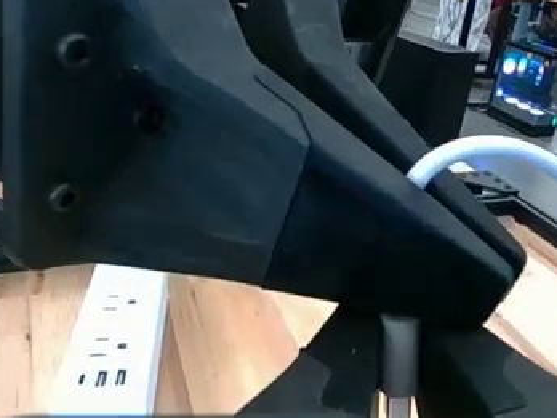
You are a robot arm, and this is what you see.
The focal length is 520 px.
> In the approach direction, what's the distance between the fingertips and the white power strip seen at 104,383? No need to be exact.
13 centimetres
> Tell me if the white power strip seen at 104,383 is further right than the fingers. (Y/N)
N
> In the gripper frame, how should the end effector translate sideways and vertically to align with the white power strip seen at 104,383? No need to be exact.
14 centimetres left, 13 centimetres down
